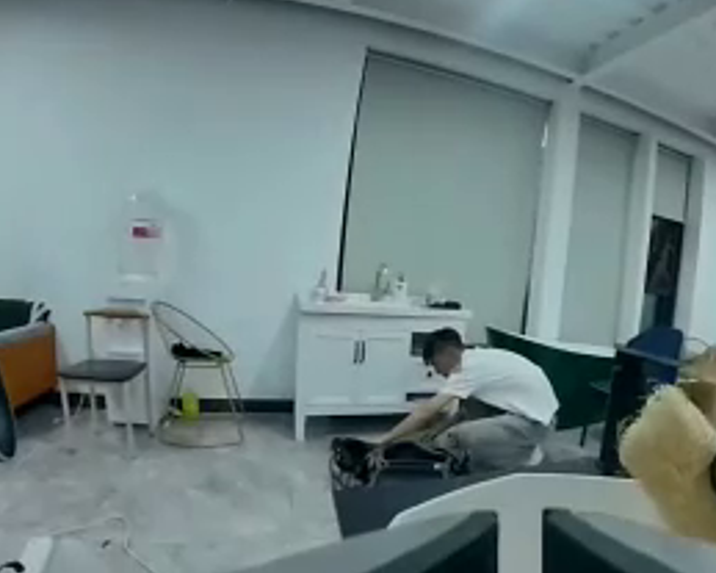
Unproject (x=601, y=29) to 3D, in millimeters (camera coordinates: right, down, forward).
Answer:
(1588, -1919, 2385)

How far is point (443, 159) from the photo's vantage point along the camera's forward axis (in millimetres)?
3085

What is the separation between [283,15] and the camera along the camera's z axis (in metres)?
2.78

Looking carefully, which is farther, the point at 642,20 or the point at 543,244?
the point at 543,244

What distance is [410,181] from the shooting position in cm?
306.0

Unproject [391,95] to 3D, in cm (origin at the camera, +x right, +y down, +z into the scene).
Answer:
(18.3, -140.5, 300.0)

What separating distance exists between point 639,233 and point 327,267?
2806 mm

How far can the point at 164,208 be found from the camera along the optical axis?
2758 mm

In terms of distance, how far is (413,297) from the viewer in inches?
121.77

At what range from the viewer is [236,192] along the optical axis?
282.7cm

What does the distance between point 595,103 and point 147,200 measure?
3.56 meters

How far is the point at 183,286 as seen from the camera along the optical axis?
2.80m

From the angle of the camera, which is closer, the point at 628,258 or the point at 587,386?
the point at 587,386

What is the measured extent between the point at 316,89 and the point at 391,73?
1.882ft

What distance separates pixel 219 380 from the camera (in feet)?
9.43

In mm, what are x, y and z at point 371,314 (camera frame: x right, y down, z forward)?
(76, 161, 2494)

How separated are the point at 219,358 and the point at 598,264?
3121mm

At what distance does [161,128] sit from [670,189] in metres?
4.44

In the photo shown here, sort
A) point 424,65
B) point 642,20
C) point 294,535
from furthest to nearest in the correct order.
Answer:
point 424,65, point 642,20, point 294,535

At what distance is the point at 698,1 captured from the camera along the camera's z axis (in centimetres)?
163.3

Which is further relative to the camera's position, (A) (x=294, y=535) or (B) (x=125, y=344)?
(B) (x=125, y=344)

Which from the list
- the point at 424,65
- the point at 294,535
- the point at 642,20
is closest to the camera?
the point at 294,535

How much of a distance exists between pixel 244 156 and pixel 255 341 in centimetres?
120.3
